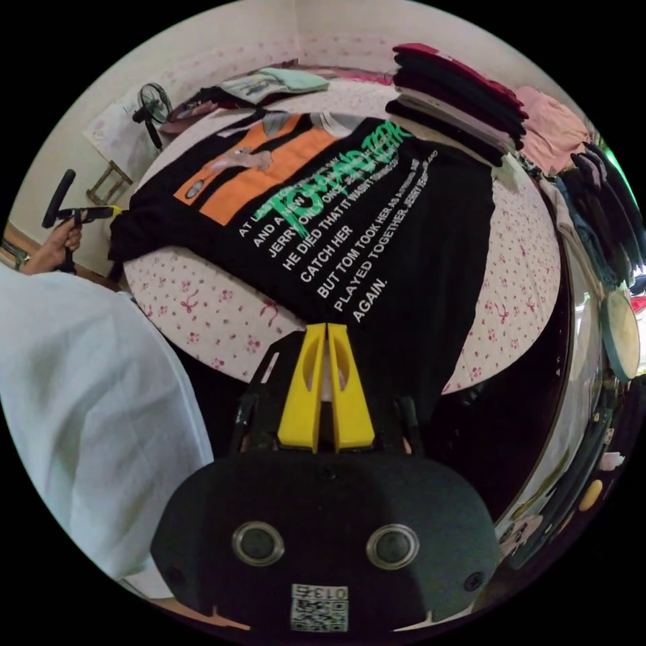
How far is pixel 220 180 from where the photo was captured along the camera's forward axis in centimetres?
21.2

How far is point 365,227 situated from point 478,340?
0.184 meters

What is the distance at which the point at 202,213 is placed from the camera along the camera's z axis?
20.5 cm

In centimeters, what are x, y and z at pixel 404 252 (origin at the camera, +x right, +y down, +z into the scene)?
(9.2, -8.5, 18.9)

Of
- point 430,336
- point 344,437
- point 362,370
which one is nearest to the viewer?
point 344,437

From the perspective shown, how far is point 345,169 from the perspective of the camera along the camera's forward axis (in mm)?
211

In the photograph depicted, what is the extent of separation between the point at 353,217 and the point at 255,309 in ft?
0.498

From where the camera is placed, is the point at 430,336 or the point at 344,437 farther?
the point at 430,336

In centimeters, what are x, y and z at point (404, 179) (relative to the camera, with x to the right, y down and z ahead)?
(11.9, -21.2, 20.5)

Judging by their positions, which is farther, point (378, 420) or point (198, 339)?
point (198, 339)

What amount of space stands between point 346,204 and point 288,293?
132 millimetres

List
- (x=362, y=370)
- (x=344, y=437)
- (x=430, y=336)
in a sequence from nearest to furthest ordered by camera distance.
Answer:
(x=344, y=437)
(x=362, y=370)
(x=430, y=336)

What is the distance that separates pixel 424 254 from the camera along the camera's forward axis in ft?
0.622

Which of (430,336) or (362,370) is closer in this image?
(362,370)

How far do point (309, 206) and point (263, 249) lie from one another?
0.078m

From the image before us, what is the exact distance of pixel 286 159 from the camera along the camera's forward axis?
21.2 cm

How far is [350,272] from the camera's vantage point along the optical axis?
7.38 inches

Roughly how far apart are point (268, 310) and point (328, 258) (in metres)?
0.083

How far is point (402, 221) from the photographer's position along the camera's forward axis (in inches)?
7.60

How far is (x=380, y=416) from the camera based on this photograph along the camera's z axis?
6.6 centimetres

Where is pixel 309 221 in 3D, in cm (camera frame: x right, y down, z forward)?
(-1.4, -12.2, 19.7)

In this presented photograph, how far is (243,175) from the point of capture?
0.695 feet

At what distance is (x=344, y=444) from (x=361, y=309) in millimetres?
140
